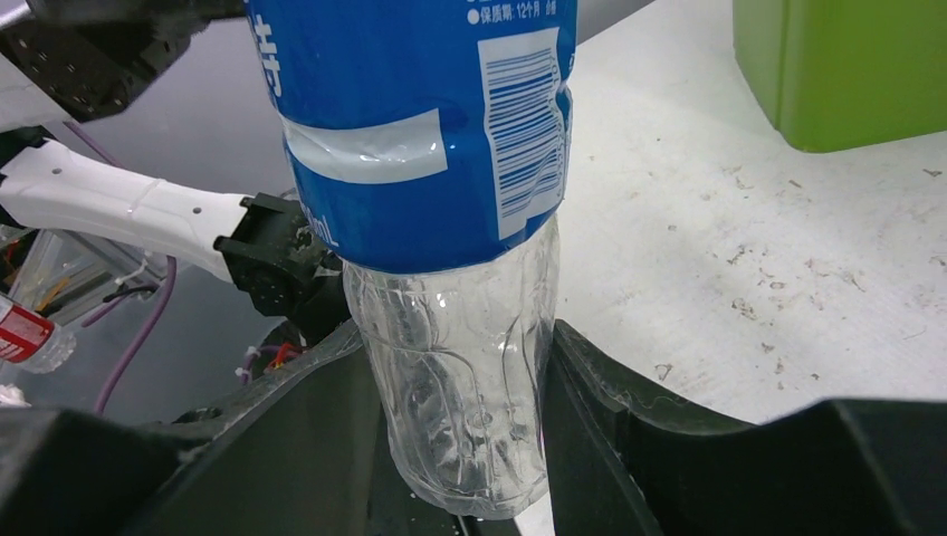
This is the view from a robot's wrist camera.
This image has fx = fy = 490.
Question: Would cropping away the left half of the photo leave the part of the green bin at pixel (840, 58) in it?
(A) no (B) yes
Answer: B

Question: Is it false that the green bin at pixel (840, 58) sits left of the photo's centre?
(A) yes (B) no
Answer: A

